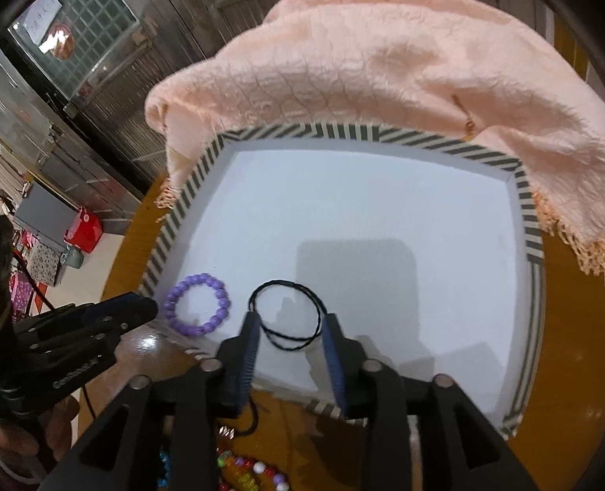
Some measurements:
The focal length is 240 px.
closest between the spot at pixel [372, 139] and the spot at pixel [291, 381] - The spot at pixel [291, 381].
closest between the spot at pixel [275, 322] and the spot at pixel [107, 211] - The spot at pixel [275, 322].
closest between the spot at pixel [139, 328] and the spot at pixel [162, 216] - The spot at pixel [139, 328].
estimated depth of the pink fringed scarf @ [377, 71] - 7 inches.
measured depth of the spot at pixel [277, 275] - 8 inches.
distance between the spot at pixel [372, 139] and the pink fringed scarf @ [377, 71] - 3 inches.
real distance the spot at pixel [139, 328] to the spot at pixel [277, 275] - 7 inches.
